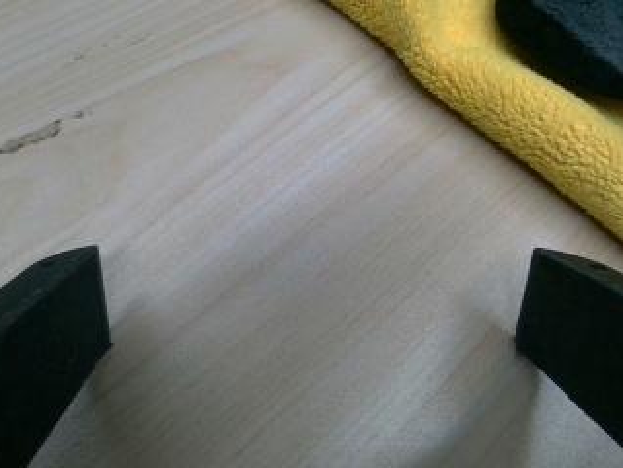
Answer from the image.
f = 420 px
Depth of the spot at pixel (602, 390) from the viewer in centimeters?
7.2
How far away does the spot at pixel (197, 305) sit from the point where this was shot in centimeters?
10.0
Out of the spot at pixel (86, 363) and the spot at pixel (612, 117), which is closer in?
spot at pixel (86, 363)
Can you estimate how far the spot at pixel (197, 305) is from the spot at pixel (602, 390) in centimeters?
8.0
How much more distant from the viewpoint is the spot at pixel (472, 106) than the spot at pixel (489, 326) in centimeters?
2.2
